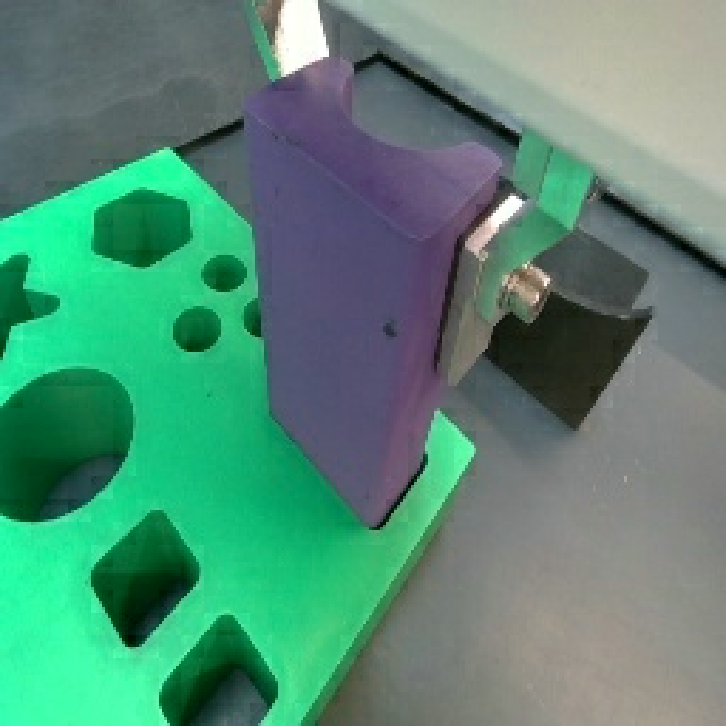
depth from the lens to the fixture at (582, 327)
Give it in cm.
Estimated at 24.1 cm.
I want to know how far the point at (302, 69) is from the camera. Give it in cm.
Approximately 12.7 cm.
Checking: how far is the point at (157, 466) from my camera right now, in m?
I'd say 0.171 m.
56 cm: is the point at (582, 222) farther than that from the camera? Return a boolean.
false
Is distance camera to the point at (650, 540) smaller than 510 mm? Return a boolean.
true
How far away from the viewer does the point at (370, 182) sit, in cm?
It's about 10.3 cm away.
